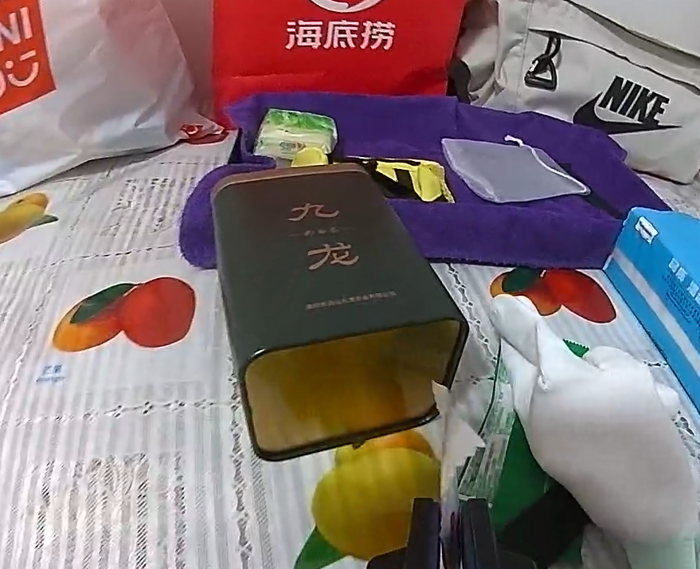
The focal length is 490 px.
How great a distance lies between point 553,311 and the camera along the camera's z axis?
0.873 feet

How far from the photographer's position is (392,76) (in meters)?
0.443

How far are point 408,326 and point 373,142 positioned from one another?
29.1cm

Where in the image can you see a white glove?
[603, 429]

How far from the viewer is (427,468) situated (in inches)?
7.16

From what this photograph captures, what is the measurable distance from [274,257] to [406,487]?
0.327ft

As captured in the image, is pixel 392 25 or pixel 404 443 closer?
pixel 404 443

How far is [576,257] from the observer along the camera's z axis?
11.57 inches

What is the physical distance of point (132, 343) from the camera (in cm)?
22.8

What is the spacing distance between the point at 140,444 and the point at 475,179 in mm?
279

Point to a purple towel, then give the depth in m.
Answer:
(508,231), 0.280 m

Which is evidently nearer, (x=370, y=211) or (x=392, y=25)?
(x=370, y=211)

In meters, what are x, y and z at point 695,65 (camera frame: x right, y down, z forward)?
(0.393, -0.298, 0.450)

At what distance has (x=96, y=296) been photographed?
0.836 feet

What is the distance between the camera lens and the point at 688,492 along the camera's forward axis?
0.425 feet

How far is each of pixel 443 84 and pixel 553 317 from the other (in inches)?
11.81

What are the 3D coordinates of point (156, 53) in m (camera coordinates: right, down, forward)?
(-0.168, -0.198, 0.357)

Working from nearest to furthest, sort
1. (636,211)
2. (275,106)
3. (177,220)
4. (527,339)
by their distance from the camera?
(527,339)
(636,211)
(177,220)
(275,106)

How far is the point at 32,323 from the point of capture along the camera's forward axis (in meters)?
0.238

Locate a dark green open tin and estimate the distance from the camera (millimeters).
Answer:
(328, 298), 163 millimeters
